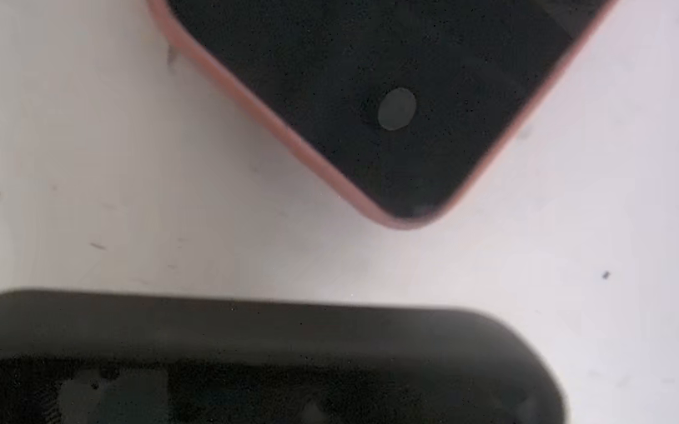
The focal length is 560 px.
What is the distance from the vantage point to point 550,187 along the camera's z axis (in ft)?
0.464

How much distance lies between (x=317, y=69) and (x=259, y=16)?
13 mm

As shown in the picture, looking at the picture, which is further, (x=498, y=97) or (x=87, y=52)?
(x=498, y=97)

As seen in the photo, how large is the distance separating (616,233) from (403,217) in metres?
0.065

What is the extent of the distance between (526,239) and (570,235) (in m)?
0.012

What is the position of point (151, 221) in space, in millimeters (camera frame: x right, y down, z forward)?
(-37, 2, 105)

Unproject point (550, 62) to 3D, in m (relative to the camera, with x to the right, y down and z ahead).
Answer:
(0.037, -0.025, 0.121)

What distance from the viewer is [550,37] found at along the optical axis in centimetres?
12.0

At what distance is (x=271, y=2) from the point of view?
3.82 inches

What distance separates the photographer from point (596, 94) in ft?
0.458

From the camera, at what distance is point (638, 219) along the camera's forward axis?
155mm

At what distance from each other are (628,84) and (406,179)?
58 millimetres

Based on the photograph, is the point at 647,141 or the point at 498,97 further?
the point at 647,141

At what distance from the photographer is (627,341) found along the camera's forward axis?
0.545 ft

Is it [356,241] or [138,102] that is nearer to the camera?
[138,102]

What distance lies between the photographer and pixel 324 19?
102mm

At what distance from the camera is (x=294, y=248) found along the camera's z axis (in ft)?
0.391
